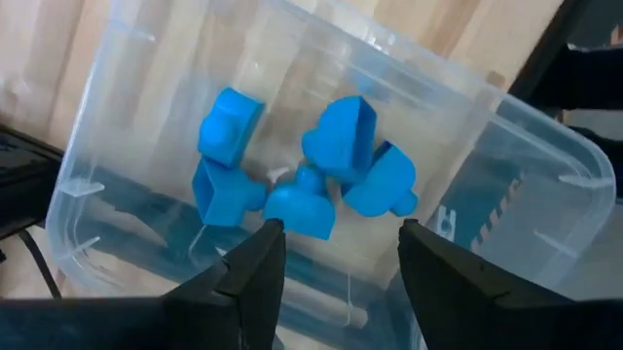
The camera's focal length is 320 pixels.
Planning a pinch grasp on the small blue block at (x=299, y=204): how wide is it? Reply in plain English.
2.1 in wide.

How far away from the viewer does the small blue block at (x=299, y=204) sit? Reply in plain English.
Approximately 10.8 in.

